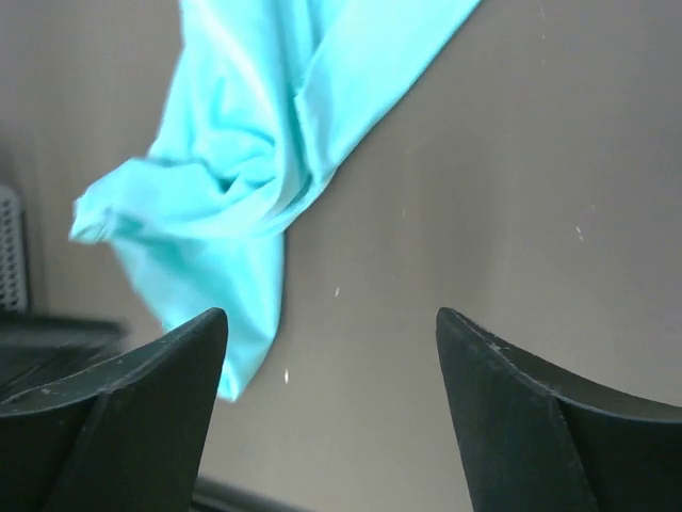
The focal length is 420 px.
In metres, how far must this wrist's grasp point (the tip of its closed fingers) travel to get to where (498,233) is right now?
0.164

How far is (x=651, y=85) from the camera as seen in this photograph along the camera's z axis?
22.7cm

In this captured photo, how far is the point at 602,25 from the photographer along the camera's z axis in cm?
23.4

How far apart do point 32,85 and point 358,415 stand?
50.5 cm

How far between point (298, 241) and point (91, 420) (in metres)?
0.272

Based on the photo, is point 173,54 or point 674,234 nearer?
point 674,234

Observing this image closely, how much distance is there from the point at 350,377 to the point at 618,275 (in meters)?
0.195

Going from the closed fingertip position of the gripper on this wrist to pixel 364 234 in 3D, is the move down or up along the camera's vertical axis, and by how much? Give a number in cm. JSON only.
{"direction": "up", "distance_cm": 3.9}

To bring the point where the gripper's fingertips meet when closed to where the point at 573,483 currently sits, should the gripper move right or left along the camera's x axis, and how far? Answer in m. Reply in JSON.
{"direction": "right", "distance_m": 0.040}

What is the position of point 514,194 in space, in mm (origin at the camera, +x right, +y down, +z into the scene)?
(109, -41, 263)

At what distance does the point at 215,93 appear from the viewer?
32.0cm

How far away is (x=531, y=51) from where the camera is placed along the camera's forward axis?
0.823 feet

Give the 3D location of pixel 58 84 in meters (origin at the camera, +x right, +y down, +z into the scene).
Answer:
(-0.308, -0.190, 0.449)

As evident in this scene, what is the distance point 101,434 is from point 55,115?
0.510 meters

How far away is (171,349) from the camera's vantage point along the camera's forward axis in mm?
100

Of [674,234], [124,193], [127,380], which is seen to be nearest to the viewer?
[127,380]

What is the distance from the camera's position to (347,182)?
1.021ft

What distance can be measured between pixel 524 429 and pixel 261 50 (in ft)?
0.911

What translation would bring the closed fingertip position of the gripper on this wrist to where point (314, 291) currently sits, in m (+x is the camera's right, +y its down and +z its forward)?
(-0.017, 0.005, 0.184)

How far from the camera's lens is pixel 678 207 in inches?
8.94

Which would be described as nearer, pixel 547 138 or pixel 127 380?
pixel 127 380

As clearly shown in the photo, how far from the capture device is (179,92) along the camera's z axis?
0.331 m

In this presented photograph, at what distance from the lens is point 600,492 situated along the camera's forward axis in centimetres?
6.1

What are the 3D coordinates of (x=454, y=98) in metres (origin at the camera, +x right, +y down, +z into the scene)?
(0.075, -0.105, 0.273)

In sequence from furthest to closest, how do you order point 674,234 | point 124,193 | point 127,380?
point 124,193, point 674,234, point 127,380

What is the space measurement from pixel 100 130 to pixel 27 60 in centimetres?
14.9

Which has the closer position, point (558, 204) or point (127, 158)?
point (558, 204)
